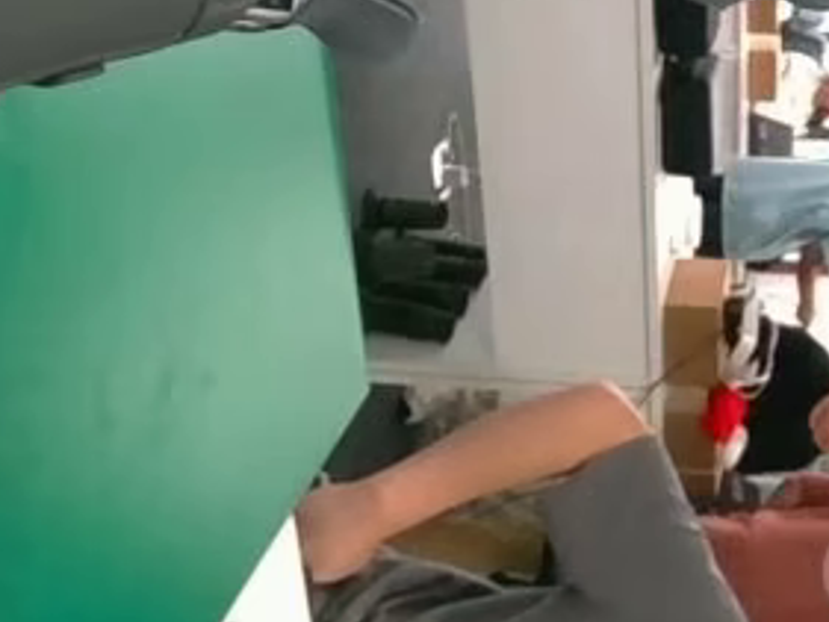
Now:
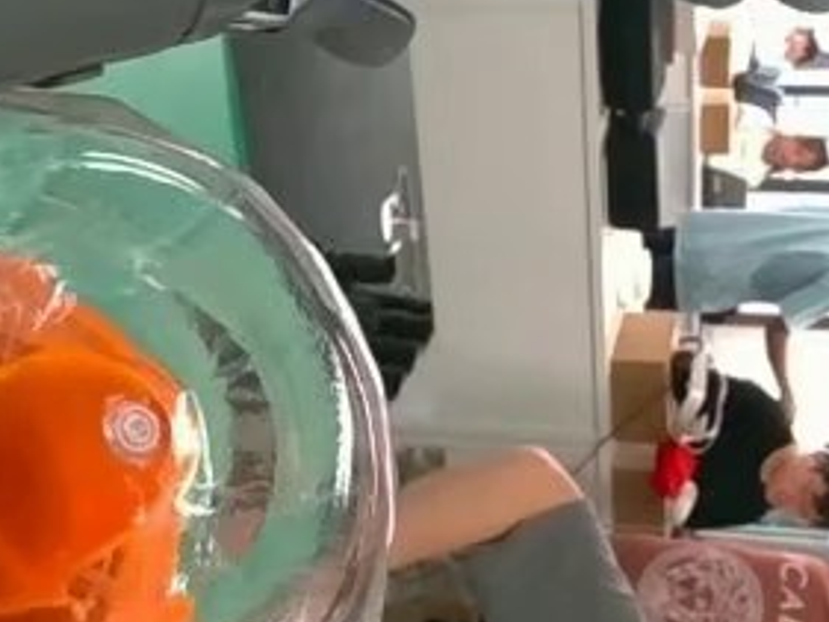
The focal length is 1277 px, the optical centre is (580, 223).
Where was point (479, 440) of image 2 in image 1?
[533, 383]
